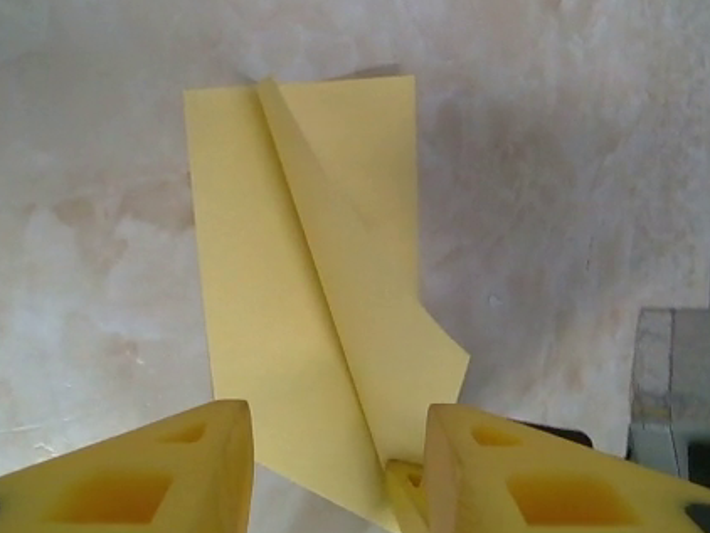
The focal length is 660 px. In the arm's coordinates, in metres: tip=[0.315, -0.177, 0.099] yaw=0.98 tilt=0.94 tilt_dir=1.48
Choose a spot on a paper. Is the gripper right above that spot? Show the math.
Paper: at (323, 338)
Going straight down, the gripper lands at: (47, 331)
Error right in the image ≈ 0.092 m
Error up in the image ≈ -0.020 m
Image right, in the arm's axes = (cos(yaw), sin(yaw)) = (cos(0.98), sin(0.98)) = (0.557, 0.830)
Image up, in the arm's axes = (-sin(yaw), cos(yaw)) = (-0.830, 0.557)
Move = error right * image right + error up * image up = 0.092 * (0.557, 0.830) + (-0.020) * (-0.830, 0.557) = (0.068, 0.065) m
Target = tip + move = (0.315, -0.177) + (0.068, 0.065) = (0.383, -0.112) m
Length of the move = sqrt(0.068^2 + 0.065^2) = 0.094 m
Lined up (within 0.02 m)? 0.094 >= 0.02, so no
